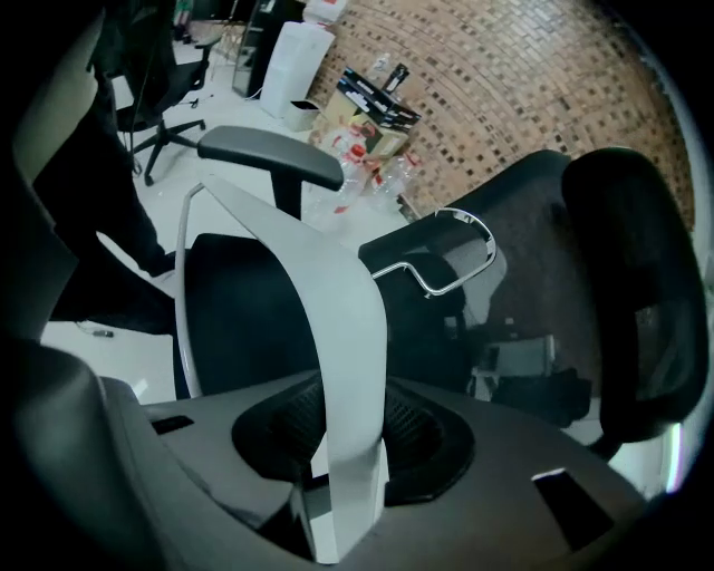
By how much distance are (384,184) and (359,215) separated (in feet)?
1.520

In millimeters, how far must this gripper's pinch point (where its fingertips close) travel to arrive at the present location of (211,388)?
685

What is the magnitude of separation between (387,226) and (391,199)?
350 mm

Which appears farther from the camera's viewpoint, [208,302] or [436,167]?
[436,167]

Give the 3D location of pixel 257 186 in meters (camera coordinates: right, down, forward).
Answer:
(-0.955, -1.019, 1.454)

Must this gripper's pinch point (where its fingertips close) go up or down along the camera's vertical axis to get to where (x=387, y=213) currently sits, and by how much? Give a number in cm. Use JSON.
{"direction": "up", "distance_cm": 105.0}

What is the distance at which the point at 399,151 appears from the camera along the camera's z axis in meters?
1.766

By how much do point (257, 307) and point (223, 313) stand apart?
0.132 metres

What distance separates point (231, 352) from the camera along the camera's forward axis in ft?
1.746

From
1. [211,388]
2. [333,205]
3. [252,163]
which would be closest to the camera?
[252,163]

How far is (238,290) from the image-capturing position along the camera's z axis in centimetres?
60.7

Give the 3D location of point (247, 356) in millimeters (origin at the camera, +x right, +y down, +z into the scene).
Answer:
(-388, 252, 555)

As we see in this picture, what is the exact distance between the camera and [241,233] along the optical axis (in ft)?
4.252

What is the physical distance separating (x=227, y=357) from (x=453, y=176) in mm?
2469

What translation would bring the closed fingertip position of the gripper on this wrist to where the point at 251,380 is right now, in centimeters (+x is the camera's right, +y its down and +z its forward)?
(-36.0, 28.6, 42.5)

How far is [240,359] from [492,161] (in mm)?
2508

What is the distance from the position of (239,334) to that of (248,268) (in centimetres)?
26.5

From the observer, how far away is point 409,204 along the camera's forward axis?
2159mm

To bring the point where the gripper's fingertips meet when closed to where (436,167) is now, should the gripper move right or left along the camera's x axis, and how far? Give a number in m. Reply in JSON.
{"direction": "right", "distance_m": 0.990}

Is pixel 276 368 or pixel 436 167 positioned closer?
pixel 276 368

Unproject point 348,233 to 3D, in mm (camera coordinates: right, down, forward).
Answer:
(-40, -584, 1797)

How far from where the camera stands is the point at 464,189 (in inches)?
63.23

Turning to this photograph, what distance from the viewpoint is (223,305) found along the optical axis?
22.35 inches

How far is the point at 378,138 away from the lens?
1.233 meters

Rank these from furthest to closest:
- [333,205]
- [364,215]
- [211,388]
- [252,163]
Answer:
[364,215]
[333,205]
[211,388]
[252,163]

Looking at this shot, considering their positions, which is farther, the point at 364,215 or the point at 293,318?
the point at 364,215

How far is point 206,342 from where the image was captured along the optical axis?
504mm
